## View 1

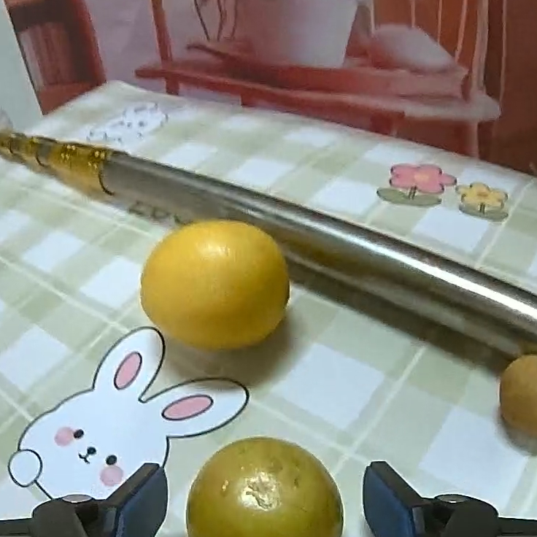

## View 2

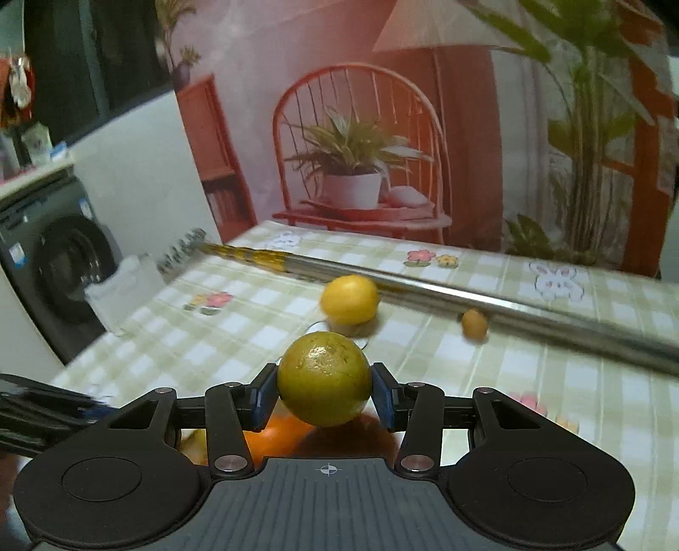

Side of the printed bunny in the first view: left.
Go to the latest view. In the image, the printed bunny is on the right.
